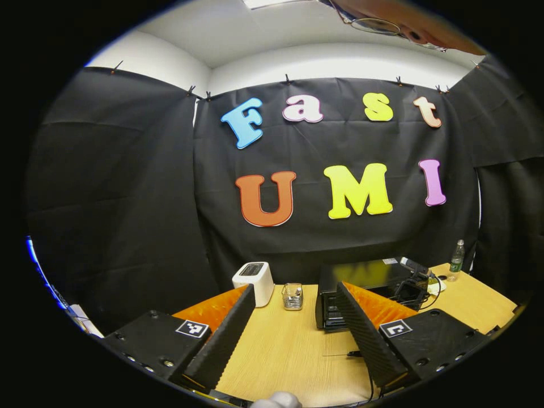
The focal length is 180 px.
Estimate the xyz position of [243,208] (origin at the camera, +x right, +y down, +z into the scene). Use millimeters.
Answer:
(-140, 23, 893)

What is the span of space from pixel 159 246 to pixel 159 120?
66.4cm

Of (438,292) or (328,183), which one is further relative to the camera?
(328,183)

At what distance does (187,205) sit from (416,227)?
1152 millimetres

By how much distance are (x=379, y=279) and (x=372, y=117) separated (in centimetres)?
92.8

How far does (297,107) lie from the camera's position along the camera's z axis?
884mm

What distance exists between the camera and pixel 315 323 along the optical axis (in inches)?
18.09

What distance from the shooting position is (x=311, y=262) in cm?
79.8

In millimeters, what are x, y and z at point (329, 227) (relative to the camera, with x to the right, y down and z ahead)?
(262, 123, 794)

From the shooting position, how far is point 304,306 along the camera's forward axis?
0.578m

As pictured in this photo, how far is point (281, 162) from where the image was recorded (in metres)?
0.877

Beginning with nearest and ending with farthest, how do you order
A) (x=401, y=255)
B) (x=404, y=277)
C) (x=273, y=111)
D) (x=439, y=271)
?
(x=404, y=277) → (x=439, y=271) → (x=401, y=255) → (x=273, y=111)

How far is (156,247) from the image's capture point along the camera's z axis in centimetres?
63.7

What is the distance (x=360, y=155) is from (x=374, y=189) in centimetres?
20.7

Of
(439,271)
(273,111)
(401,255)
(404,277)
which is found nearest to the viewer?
(404,277)

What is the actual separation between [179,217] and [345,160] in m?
0.852

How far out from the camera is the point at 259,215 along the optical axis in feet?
2.864

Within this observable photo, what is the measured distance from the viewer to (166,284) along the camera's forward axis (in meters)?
0.628

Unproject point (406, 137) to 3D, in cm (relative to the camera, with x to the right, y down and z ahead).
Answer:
(70.7, -42.0, 72.2)

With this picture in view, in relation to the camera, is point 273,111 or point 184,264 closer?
point 184,264

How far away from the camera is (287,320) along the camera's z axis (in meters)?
0.500

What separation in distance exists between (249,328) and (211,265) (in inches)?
20.34
